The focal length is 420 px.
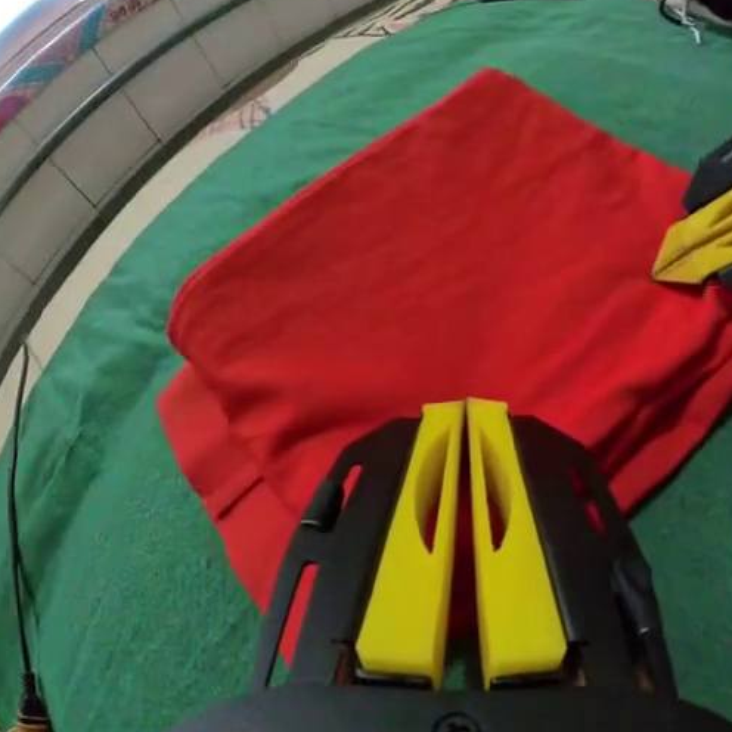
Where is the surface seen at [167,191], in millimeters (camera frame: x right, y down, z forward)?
(-284, -242, 537)

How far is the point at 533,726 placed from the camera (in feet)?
0.125

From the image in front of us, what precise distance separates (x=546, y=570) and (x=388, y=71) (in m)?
0.556

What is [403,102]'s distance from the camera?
40.1 centimetres

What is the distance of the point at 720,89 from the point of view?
0.864ft

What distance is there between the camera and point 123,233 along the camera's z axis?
0.534 metres

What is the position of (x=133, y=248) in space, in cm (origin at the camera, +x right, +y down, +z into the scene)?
(-27.2, -13.6, 44.7)

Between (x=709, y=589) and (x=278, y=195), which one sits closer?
(x=709, y=589)

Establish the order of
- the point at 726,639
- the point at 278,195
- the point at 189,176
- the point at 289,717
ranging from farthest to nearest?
the point at 189,176, the point at 278,195, the point at 726,639, the point at 289,717

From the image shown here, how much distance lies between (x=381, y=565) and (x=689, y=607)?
148 millimetres

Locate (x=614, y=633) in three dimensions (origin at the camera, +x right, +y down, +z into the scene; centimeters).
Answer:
(4.0, 4.5, 5.1)

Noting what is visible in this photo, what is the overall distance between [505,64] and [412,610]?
0.523 metres

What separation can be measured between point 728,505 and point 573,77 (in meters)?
0.420

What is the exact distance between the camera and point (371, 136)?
1.257 feet

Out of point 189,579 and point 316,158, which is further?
point 316,158

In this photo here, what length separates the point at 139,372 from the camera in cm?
34.5

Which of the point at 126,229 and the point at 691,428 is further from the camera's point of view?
the point at 126,229

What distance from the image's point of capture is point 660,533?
0.137 m

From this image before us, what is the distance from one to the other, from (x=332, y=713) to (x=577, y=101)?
17.34 inches

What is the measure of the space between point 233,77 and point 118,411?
3.458 ft

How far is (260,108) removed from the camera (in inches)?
22.50

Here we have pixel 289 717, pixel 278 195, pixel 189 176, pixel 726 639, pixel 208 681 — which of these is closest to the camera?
pixel 289 717

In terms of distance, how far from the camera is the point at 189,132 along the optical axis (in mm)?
987
